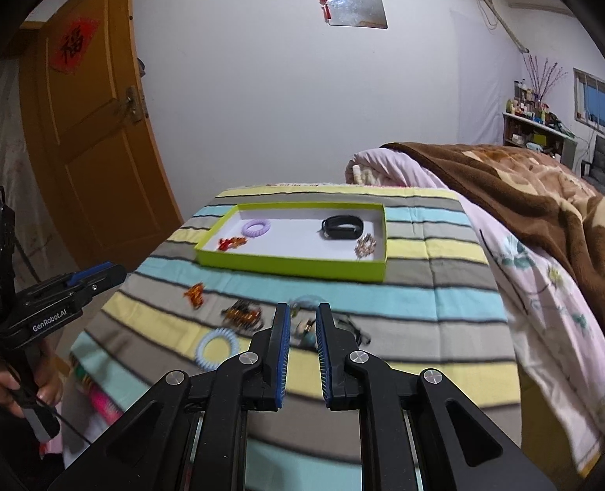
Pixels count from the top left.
<question>How much extra distance from the camera does point (227, 86) have compared with point (291, 235), in m? Number only.</question>
<answer>0.677</answer>
<question>With point (185, 363) as zero, what's the depth of point (278, 56), in m? Number only.</question>
<answer>0.808</answer>
<question>Distance of point (201, 115) relative to point (291, 235), in m? Number only.</question>
<answer>1.182</answer>
<question>What distance is there between point (347, 433) and point (227, 86), in m? Number only.</question>
<answer>1.471</answer>
<question>Estimate, in the real 3D scene, the distance from point (185, 363) to point (278, 56). [m] Number only.</question>
<answer>1.437</answer>
